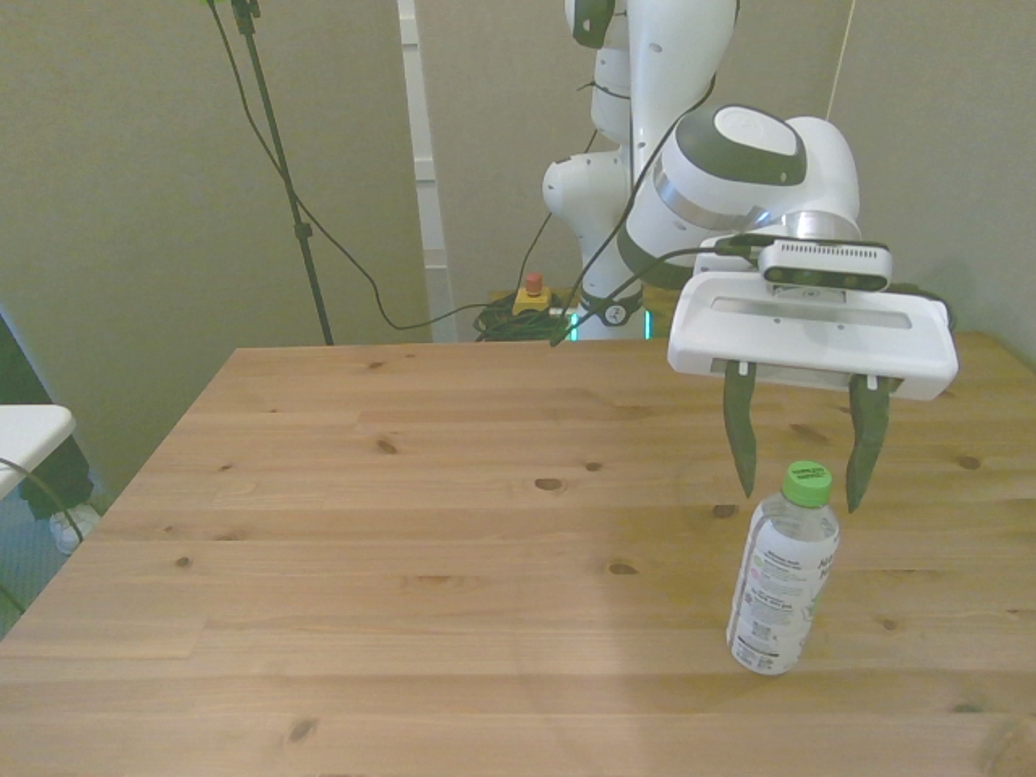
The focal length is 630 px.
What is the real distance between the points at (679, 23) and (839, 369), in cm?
37.6
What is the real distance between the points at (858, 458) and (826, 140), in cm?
27.8
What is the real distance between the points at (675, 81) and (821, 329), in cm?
32.5
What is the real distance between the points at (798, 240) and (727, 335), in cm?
9.2
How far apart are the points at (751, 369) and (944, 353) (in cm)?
12.8
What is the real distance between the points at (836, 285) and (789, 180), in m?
0.09
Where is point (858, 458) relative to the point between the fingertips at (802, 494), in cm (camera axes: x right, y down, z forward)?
3.6, -2.4, -0.4
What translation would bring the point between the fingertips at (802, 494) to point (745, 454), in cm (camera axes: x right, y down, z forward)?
-3.5, -2.6, 0.8
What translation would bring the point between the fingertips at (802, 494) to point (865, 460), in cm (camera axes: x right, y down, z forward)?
3.9, -2.3, -0.5
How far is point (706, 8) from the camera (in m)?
0.60
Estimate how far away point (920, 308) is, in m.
0.46
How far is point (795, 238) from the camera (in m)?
0.48
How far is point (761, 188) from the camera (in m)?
0.49
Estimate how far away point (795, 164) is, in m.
0.49
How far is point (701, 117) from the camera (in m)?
0.50
